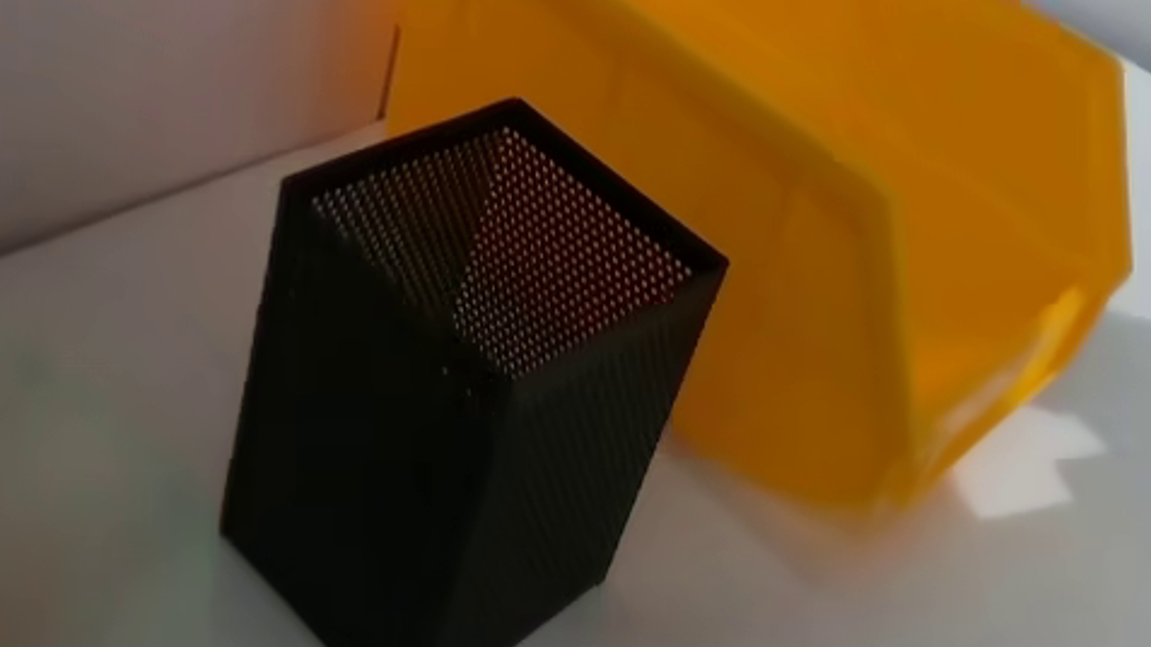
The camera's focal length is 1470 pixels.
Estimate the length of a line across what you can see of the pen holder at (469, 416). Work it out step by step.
Actual size ≈ 10.0 cm
Edges: (256, 320), (644, 474)
Size in pixels = sqrt((644 - 256)^2 + (474 - 320)^2) = 417 px
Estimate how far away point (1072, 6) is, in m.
0.787
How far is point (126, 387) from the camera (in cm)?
39.0
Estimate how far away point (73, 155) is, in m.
0.415
